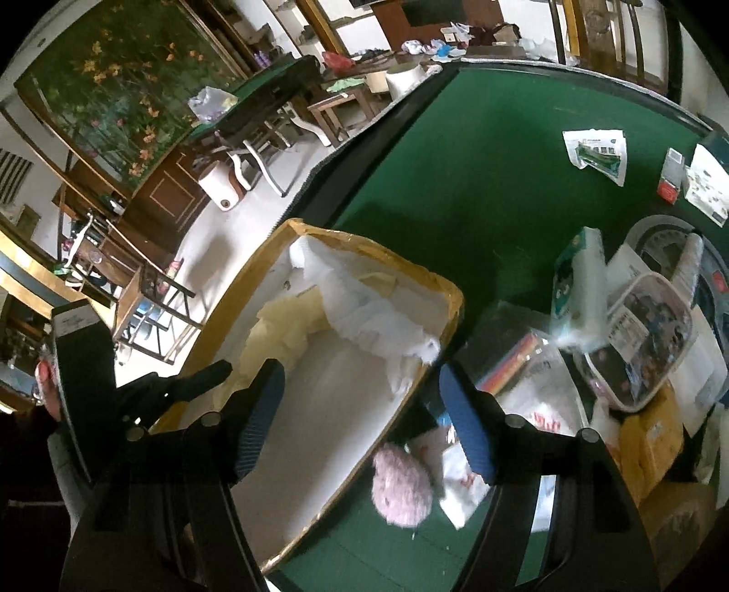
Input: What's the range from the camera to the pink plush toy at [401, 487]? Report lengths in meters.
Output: 0.13 meters
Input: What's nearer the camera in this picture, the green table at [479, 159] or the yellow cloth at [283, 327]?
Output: the yellow cloth
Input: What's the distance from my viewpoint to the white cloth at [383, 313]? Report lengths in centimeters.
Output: 19 centimeters
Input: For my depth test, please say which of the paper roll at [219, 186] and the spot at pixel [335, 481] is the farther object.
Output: the paper roll at [219, 186]
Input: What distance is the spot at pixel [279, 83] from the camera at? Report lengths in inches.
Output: 52 inches
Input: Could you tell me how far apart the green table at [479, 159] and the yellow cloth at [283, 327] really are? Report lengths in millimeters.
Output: 278 millimeters
